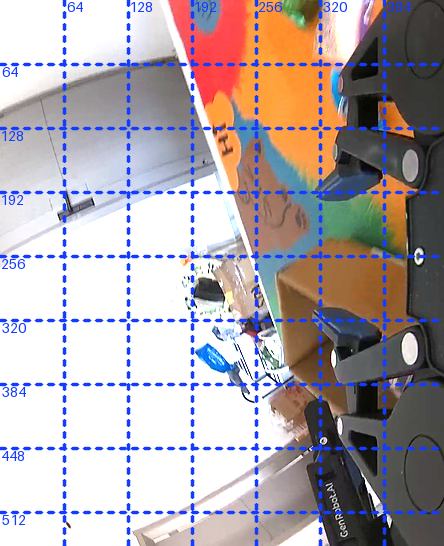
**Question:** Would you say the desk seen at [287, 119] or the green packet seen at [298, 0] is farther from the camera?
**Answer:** desk

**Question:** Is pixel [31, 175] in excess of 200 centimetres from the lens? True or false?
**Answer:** false

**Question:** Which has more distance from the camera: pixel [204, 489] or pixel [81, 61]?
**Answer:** pixel [204, 489]

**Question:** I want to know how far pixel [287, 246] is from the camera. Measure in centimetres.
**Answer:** 45

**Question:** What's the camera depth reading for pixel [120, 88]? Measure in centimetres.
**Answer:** 162

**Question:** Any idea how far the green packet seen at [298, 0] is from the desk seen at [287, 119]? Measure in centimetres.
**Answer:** 15

